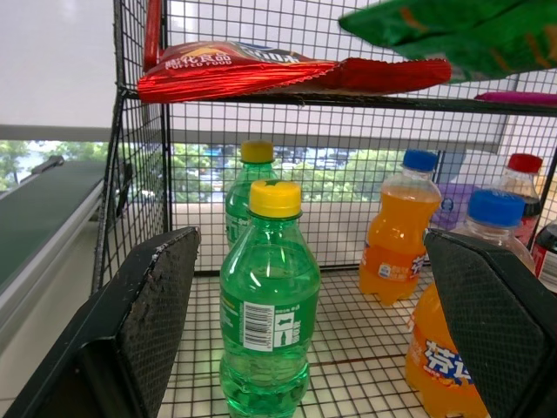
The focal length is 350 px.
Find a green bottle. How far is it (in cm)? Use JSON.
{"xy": [270, 272], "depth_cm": 19.4}
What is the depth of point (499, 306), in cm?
6.8
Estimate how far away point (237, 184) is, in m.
0.32
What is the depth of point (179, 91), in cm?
14.4
